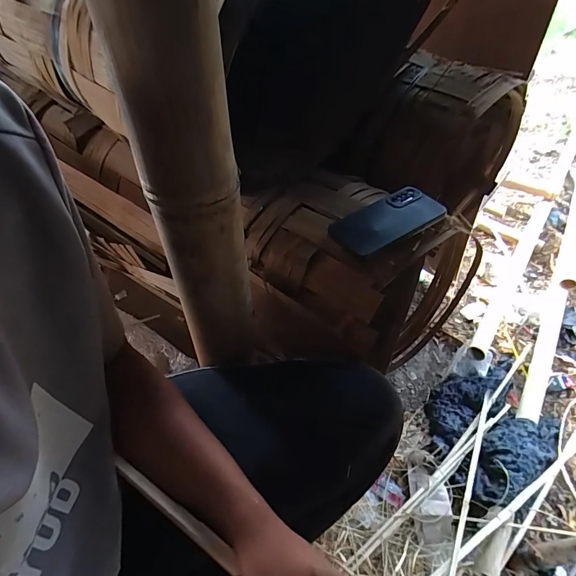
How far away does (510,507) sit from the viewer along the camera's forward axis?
1007 mm

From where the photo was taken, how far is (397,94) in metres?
0.755

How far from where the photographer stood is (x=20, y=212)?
0.246 m

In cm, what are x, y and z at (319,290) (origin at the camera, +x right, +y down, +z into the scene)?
(4.2, 0.3, 49.9)

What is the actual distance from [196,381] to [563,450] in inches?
52.77

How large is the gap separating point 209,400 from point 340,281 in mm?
224

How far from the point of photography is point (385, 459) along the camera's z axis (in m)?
0.442

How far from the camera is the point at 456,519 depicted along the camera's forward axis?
1045 millimetres

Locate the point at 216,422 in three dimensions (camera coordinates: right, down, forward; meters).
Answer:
(-0.087, 0.165, 0.452)

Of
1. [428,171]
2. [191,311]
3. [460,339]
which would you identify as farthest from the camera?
[460,339]

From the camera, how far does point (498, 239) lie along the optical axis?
1.998 m

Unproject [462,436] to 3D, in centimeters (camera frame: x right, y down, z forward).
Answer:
(56.5, 48.1, 119.7)

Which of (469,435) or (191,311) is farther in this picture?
(469,435)

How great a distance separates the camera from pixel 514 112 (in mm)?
864

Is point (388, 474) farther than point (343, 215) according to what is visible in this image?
Yes

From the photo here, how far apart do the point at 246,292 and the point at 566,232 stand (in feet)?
7.495

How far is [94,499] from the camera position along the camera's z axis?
13.45 inches

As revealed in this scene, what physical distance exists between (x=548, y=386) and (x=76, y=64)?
169.7 cm

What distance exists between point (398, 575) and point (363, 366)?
803 mm

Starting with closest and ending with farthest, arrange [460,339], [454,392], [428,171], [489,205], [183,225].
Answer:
[183,225]
[428,171]
[454,392]
[460,339]
[489,205]

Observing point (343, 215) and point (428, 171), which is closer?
point (343, 215)

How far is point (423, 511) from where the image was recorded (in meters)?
1.047

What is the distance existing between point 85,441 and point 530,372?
1.587 meters
